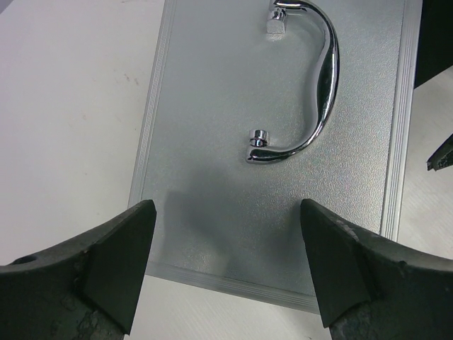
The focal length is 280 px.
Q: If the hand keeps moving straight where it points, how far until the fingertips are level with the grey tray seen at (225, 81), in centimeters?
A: 6.2
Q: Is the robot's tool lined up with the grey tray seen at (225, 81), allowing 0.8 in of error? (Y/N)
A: N
